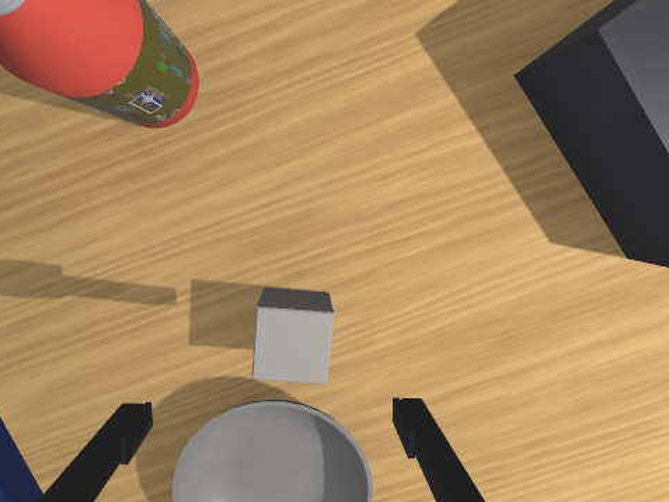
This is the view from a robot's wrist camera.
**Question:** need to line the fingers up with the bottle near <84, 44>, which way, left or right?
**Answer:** Left.

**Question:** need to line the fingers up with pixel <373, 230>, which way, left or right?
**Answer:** Right.

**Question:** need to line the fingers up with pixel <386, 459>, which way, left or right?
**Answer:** Right.

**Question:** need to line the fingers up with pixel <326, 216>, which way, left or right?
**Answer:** Right.

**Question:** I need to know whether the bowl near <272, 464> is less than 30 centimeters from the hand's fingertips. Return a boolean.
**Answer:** True

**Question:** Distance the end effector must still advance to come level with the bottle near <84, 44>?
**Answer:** 0.6 centimeters.

